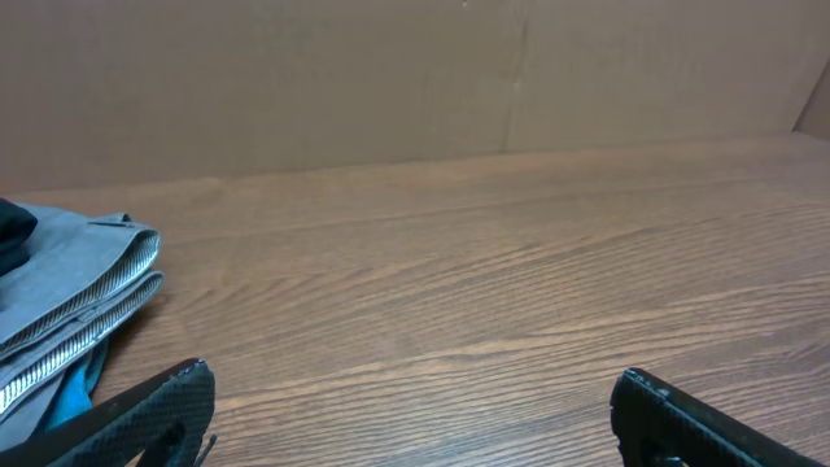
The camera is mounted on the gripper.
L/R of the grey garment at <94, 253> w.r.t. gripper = left
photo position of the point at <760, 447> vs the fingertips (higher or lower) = lower
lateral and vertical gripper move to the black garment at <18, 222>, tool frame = left: 0.267 meters and down: 0.044 meters
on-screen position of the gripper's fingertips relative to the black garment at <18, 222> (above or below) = below
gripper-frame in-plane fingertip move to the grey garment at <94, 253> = left: 0.223 meters and down: 0.067 meters
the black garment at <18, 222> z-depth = 0.280 meters
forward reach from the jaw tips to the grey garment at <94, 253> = 0.183 meters
